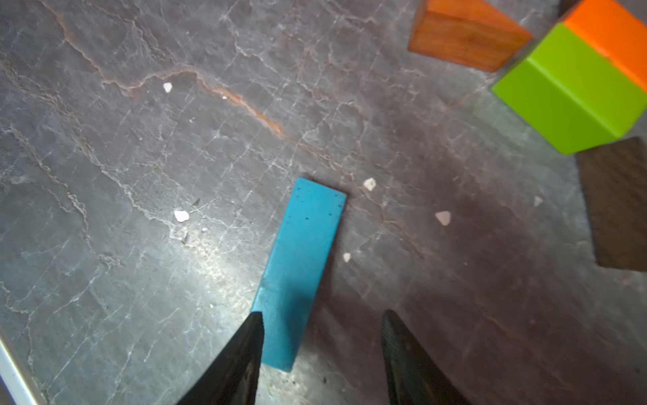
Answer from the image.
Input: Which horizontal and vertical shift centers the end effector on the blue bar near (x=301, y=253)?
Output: Left by 0.011 m, up by 0.010 m.
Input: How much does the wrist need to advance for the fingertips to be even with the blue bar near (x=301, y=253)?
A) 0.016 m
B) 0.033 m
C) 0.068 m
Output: B) 0.033 m
